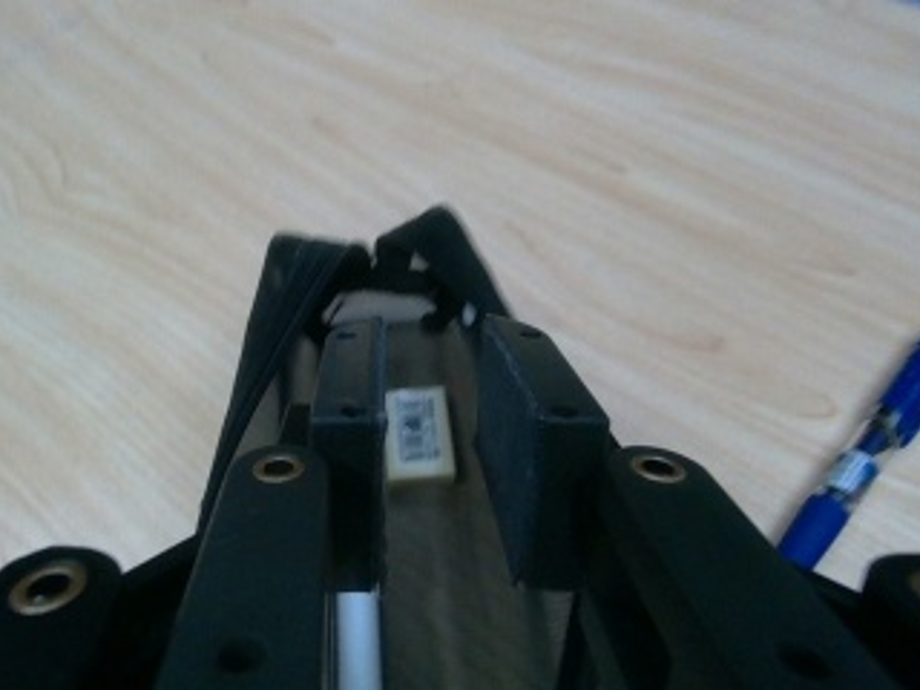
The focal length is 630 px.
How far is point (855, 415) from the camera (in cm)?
21.8
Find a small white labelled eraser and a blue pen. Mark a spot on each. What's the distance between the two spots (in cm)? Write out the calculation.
Small white labelled eraser: pixel (418, 432), depth ≈ 21.9 cm
Blue pen: pixel (872, 438), depth ≈ 20.4 cm
Offset in the image plane ≈ 14.9 cm
Depth offset = 21.9 - 20.4 = 1.5 cm
Straight-line distance = sqrt(offset in the image plane^2 + depth offset^2) = sqrt(14.9^2 + 1.5^2) = 15.0 cm
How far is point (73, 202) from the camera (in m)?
0.304
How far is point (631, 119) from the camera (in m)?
0.301
